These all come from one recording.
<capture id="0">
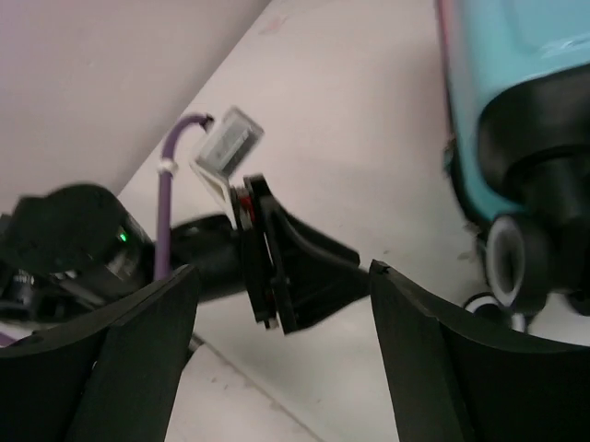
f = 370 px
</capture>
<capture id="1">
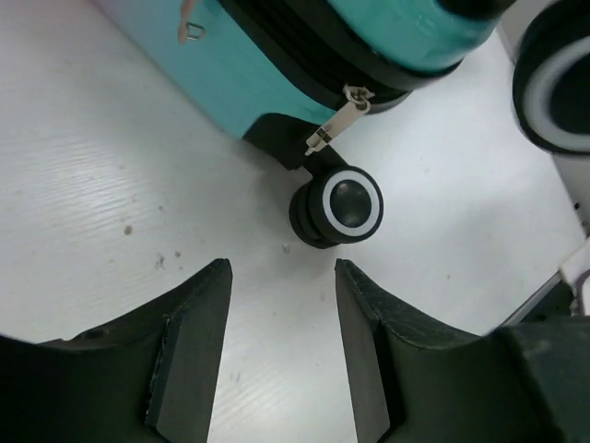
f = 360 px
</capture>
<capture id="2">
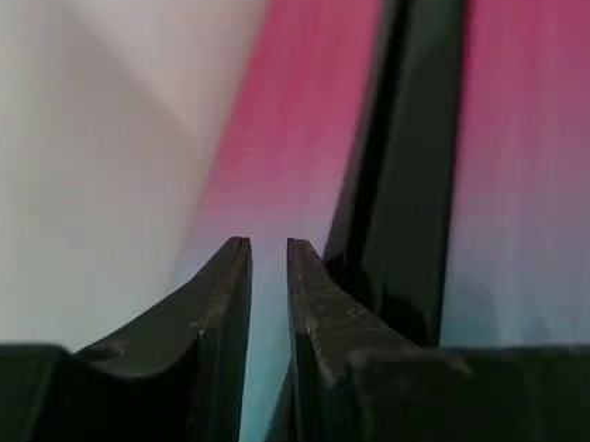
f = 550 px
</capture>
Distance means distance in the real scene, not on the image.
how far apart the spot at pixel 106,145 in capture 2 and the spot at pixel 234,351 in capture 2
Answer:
13.5 cm
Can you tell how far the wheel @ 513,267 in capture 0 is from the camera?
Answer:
18.6 cm
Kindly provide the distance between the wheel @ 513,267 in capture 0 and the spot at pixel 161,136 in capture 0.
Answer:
72.1 cm
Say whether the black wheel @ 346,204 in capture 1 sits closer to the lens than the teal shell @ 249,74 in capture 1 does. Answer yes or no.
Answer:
No
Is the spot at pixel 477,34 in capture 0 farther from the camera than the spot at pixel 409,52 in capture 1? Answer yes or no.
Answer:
Yes
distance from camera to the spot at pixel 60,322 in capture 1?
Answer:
19.0 cm
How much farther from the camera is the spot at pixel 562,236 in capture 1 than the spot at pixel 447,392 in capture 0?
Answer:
41.3 cm
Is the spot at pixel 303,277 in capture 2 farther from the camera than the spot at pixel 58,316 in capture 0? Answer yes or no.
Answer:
No
